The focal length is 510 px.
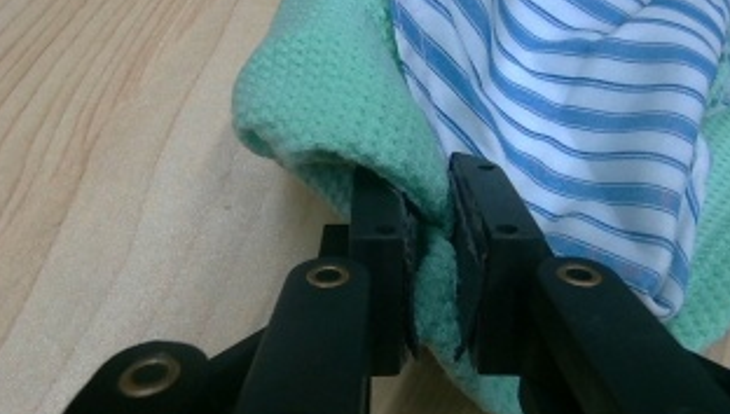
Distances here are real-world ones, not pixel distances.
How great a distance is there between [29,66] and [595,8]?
14.7 cm

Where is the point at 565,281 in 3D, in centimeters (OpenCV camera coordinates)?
(2.7, 1.0, 6.7)

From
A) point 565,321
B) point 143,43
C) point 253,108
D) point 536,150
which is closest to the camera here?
point 565,321

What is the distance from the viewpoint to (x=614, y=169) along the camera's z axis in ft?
0.350

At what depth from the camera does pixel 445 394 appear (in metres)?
0.103

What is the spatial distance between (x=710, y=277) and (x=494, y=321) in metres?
0.057

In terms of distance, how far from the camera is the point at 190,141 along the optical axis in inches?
4.91

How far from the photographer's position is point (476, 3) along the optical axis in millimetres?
111

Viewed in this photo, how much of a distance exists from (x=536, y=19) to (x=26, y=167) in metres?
0.129

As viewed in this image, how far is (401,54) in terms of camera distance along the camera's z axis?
102 mm

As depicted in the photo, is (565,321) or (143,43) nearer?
(565,321)

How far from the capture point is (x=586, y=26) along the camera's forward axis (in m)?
0.130

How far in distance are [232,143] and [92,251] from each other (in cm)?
3.9

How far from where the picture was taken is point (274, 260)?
113mm

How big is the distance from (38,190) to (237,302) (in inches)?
2.13

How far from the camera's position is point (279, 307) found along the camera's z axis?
6.6 centimetres

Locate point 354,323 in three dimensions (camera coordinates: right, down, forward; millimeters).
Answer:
(-1, 14, 62)

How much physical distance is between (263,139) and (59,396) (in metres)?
0.065

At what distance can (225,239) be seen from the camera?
0.115 m

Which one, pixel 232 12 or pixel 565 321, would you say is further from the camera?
pixel 232 12

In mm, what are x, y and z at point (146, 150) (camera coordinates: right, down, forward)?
(-52, -13, 124)

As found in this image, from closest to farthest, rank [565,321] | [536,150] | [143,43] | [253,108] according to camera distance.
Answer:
1. [565,321]
2. [253,108]
3. [536,150]
4. [143,43]

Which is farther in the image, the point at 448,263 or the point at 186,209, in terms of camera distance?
the point at 186,209
